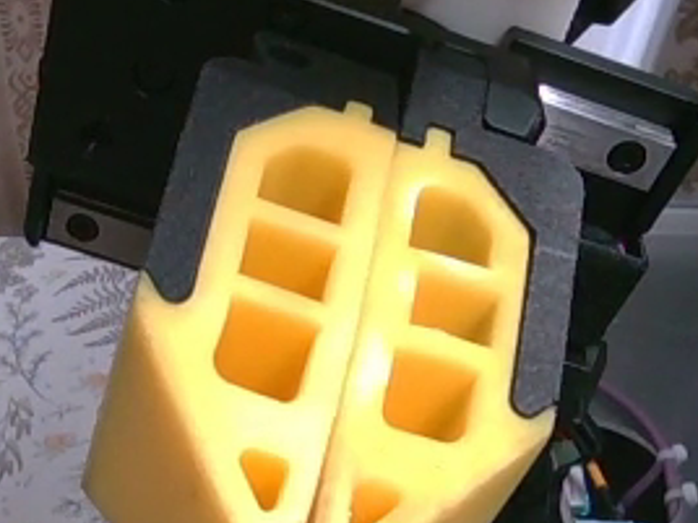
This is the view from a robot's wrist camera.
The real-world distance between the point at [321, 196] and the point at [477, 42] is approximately 0.038 meters.
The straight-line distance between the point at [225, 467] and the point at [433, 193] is 0.047 meters.
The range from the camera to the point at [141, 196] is 0.169 meters.
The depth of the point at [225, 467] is 0.101 meters.
